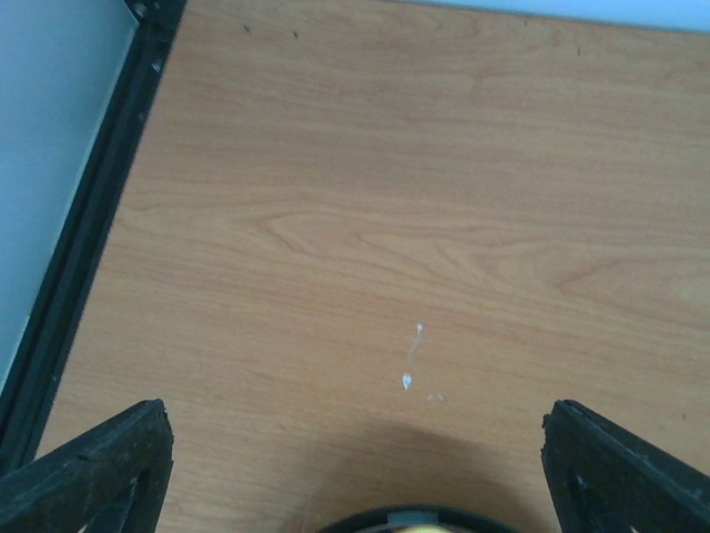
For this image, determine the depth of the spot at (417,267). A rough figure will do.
29 centimeters.
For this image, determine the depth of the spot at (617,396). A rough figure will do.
26 centimeters.
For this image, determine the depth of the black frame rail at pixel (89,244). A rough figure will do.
33 centimeters.
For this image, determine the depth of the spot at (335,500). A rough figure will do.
26 centimeters.
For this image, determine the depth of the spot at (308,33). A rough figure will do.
34 centimeters.
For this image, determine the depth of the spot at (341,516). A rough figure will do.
25 centimeters.
